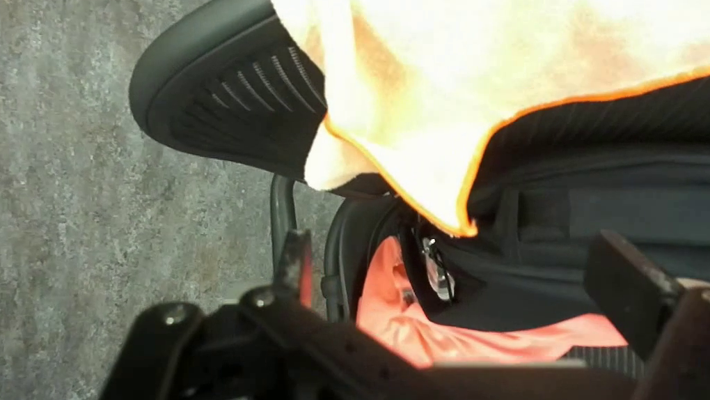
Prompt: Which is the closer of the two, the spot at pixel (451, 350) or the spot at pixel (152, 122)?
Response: The spot at pixel (152, 122).

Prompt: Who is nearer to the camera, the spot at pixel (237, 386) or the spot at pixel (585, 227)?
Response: The spot at pixel (237, 386).

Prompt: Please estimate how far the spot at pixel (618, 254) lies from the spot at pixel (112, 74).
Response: 142.7 centimeters.

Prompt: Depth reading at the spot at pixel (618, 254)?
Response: 14.1 centimeters.

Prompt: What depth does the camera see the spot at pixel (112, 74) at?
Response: 132.9 centimeters.

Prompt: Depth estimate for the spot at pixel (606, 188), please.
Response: 29.7 centimeters.

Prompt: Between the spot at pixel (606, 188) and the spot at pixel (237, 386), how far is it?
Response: 25.3 centimeters.

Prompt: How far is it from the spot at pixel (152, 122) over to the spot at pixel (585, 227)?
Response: 25.2 centimeters.

